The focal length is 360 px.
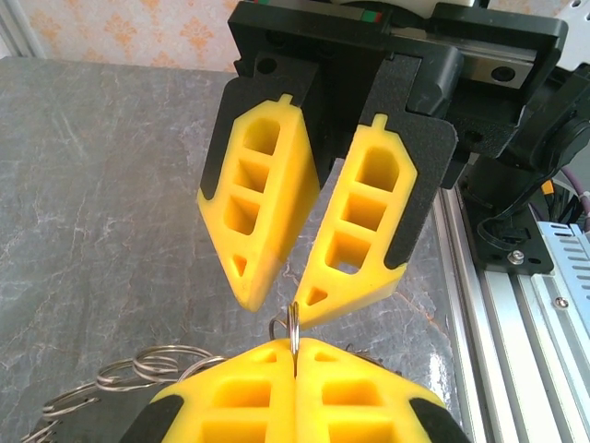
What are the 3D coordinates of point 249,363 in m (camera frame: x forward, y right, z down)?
(0.077, -0.009, 0.030)

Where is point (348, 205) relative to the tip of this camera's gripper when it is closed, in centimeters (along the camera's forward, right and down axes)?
(0.8, 1.5, -3.9)

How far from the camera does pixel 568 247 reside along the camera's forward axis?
356 mm

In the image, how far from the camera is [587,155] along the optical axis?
46.9 cm

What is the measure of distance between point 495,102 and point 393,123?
0.04 m

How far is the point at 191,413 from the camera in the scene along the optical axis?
6.0 centimetres

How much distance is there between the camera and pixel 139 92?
1.814 ft

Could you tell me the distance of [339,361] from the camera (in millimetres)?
77

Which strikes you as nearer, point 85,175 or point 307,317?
point 307,317

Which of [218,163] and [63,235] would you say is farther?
[63,235]

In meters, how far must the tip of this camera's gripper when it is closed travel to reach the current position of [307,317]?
0.01

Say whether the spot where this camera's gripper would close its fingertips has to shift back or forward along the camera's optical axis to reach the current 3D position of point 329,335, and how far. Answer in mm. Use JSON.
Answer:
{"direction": "forward", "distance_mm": 200}

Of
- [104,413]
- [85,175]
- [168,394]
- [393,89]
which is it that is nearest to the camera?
[168,394]

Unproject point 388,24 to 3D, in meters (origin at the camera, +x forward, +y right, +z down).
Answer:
(0.103, 0.028, -0.057)

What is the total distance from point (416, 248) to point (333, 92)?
26.3cm

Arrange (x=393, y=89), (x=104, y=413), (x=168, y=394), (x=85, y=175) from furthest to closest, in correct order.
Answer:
(x=85, y=175)
(x=104, y=413)
(x=393, y=89)
(x=168, y=394)

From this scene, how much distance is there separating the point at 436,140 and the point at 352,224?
0.03m

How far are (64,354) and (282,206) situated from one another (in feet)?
0.88

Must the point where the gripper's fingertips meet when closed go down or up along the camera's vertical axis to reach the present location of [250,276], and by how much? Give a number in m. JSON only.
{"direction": "up", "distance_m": 0.019}

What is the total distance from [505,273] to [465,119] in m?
0.28

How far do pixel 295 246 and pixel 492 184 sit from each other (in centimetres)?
20.3

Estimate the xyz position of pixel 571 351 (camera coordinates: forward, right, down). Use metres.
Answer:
(0.286, 0.224, 0.103)

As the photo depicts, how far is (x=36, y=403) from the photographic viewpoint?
0.843ft

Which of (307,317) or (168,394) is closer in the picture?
(168,394)

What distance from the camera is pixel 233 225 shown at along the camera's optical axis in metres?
0.11

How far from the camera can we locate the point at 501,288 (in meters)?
0.33

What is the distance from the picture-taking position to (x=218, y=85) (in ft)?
1.87
